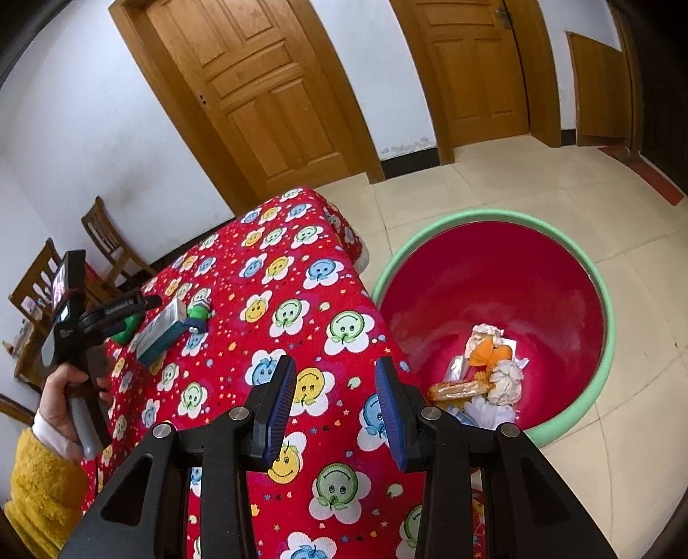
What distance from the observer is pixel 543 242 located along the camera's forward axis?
216 millimetres

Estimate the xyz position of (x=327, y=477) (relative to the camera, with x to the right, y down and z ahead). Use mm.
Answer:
(-6, 107, 128)

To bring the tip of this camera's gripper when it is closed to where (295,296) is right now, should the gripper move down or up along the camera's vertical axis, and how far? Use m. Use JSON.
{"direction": "up", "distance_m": 0.034}

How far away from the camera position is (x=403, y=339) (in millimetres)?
339

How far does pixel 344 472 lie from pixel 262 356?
11.6cm

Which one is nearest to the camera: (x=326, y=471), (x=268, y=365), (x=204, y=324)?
(x=326, y=471)

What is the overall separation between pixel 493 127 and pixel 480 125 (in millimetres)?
115

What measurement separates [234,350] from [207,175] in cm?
155.8

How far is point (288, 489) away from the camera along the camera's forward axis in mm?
130

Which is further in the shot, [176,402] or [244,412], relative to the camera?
[176,402]

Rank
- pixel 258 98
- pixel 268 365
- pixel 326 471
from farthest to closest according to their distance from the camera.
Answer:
1. pixel 258 98
2. pixel 268 365
3. pixel 326 471

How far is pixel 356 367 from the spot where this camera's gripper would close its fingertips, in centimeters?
4.5

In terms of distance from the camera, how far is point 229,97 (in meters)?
1.185

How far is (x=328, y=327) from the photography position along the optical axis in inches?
7.92

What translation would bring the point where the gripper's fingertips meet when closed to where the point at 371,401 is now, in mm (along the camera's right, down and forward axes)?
(19, 28, 22)

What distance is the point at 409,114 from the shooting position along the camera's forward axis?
3.777 ft

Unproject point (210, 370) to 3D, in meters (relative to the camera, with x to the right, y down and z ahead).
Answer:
(-0.119, 0.071, 0.221)

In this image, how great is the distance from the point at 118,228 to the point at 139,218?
0.290 meters

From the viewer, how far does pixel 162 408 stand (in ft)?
0.691

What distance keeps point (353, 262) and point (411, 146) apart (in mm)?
1169

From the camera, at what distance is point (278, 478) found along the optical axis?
13.7cm

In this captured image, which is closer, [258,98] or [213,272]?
[213,272]

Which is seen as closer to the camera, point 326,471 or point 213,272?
point 326,471

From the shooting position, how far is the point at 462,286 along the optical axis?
1.081 feet

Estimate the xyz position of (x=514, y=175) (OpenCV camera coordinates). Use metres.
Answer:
(0.954, -0.645, 1.100)

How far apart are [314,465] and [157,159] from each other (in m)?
1.845

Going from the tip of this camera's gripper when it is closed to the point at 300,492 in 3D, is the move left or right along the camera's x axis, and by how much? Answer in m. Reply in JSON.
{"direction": "left", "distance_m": 0.024}
